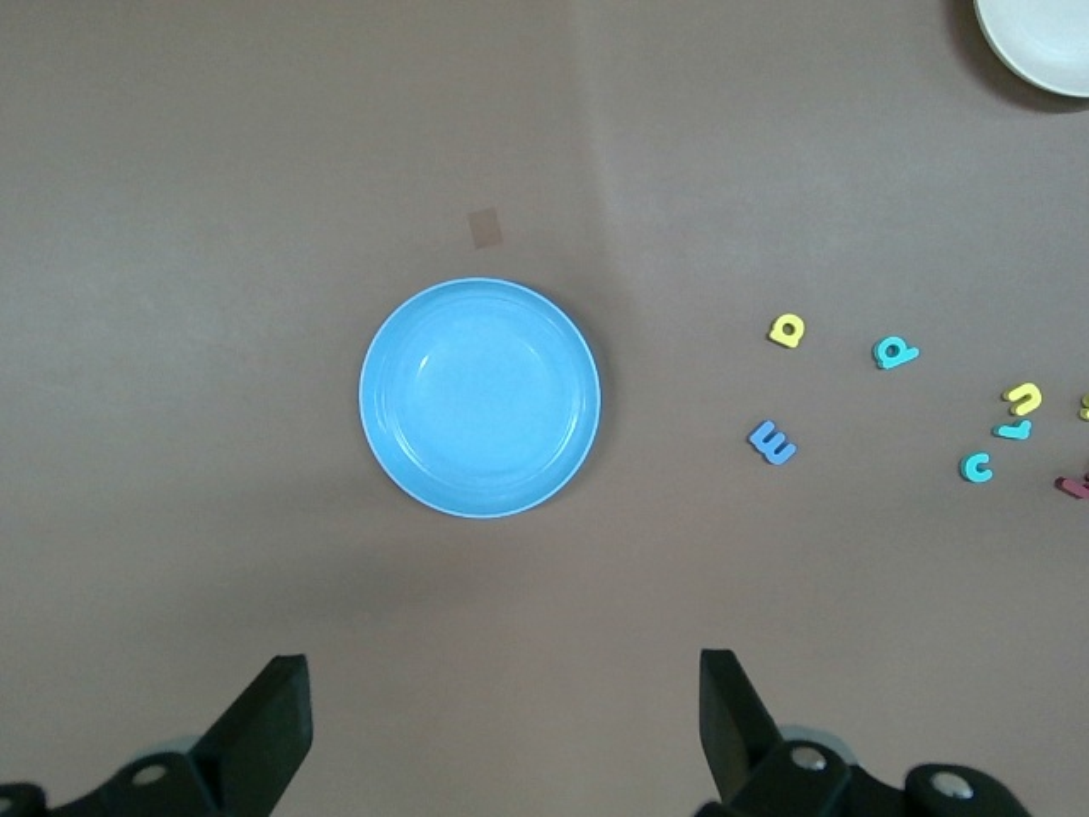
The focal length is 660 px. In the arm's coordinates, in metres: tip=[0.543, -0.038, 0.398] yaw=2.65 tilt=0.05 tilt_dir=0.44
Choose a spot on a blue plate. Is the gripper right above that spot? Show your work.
Blue plate: pixel (480, 397)
Going straight down, the gripper lands at: (553, 427)
Offset right in the picture ≈ -0.062 m
Offset up in the picture ≈ 0.026 m
Picture right, in the arm's axes = (cos(yaw), sin(yaw)) = (cos(2.65), sin(2.65)) = (-0.882, 0.472)
Picture up, in the arm's axes = (-sin(yaw), cos(yaw)) = (-0.472, -0.882)
Move = offset right · picture right + offset up · picture up = -0.062 · (-0.882, 0.472) + 0.026 · (-0.472, -0.882) = (0.042, -0.052) m
Goal = tip + move = (0.543, -0.038) + (0.042, -0.052) = (0.585, -0.090) m
Distance to move = √(0.042² + (-0.052)²) = 0.067 m
Lined up (within 0.02 m)? 0.067 ≥ 0.02, so no
